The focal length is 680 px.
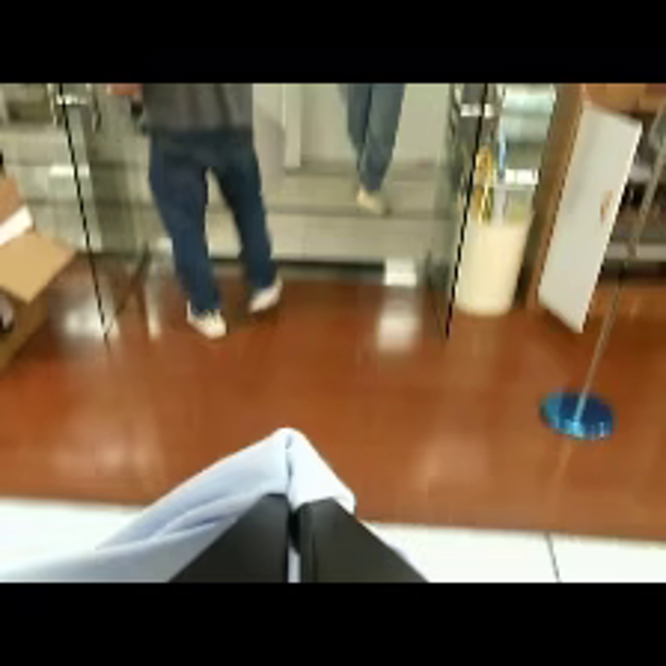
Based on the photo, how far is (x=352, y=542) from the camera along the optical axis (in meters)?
0.150

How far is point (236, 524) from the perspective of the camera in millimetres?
160

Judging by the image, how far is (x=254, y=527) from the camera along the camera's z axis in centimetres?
15.7

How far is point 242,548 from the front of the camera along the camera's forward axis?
14.6 centimetres

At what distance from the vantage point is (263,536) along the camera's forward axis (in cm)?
15.3
